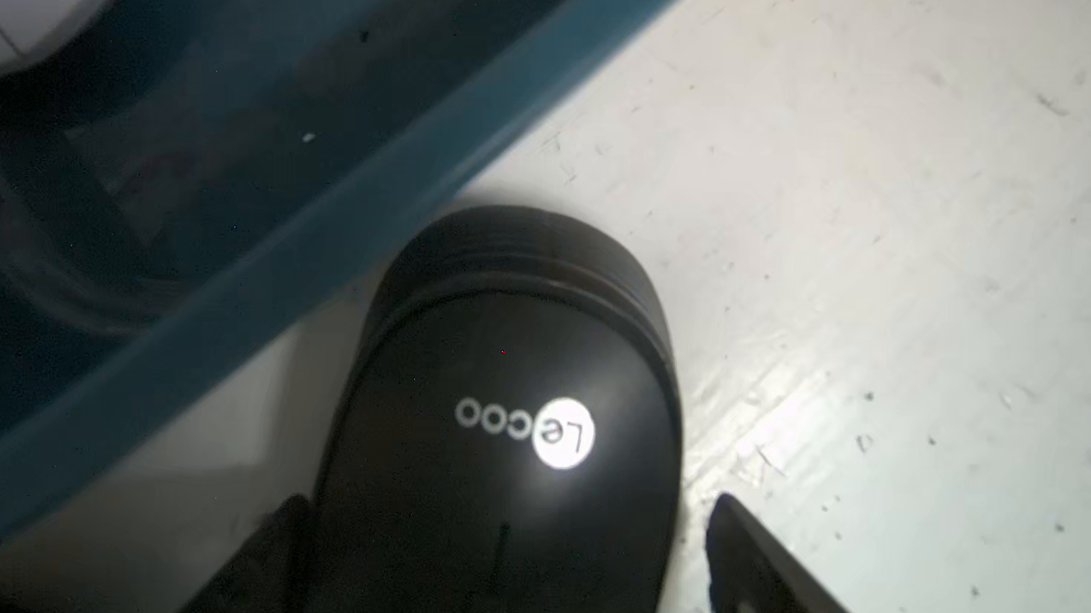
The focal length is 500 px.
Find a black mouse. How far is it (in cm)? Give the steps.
Location: (508, 454)
Endpoints: (329, 434), (680, 493)
Apparent size = √((680 - 329)² + (493 - 434)²) = 356 px
True size ≈ 5.4 cm
Depth = focal length × true size / apparent size = 500 × 5.4 / 356 = 7.6 cm
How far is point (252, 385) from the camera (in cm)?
10.0
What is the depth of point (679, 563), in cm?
10.3
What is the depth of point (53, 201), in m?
0.10
